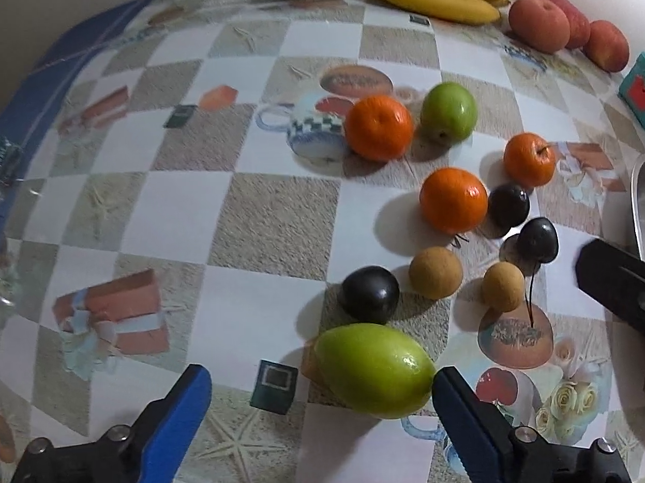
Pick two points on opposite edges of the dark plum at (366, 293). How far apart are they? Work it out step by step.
Physical size ≈ 2.8 cm
Edges: (340, 291), (399, 297)
Apparent size = √((399 - 340)² + (297 - 291)²) = 59 px
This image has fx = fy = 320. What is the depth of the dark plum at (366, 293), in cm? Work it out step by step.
Distance = focal length · physical size / apparent size = 320 · 2.8 / 59 = 15.2 cm
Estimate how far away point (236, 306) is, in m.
0.163
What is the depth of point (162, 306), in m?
0.164
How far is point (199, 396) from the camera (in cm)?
9.7
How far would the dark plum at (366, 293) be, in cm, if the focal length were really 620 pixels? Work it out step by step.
Distance = focal length · physical size / apparent size = 620 · 2.8 / 59 = 29.4 cm
